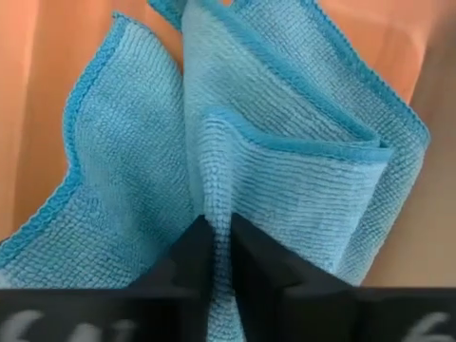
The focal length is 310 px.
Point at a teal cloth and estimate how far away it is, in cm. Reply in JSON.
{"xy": [276, 138], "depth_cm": 10.3}
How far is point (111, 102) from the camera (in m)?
0.114
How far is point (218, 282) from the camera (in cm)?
9.4
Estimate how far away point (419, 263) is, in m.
0.122
